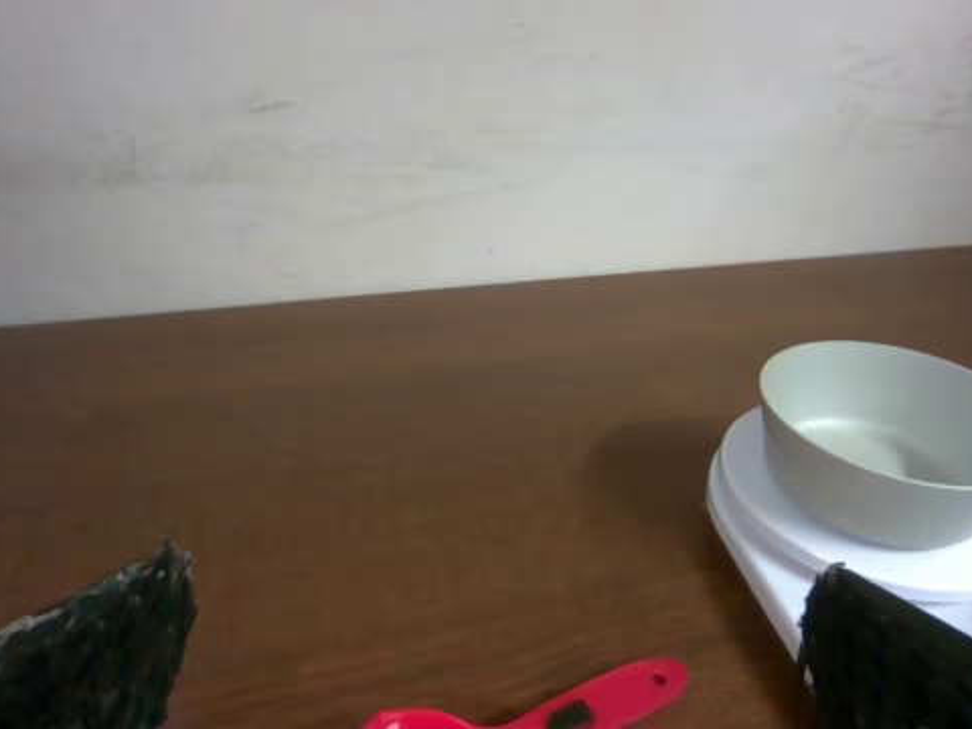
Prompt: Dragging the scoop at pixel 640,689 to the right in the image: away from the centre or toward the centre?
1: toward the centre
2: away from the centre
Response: 2: away from the centre

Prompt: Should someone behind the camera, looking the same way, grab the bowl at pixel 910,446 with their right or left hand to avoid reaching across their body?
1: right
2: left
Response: 1: right

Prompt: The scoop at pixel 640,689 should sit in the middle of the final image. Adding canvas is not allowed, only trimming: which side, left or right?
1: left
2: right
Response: 1: left

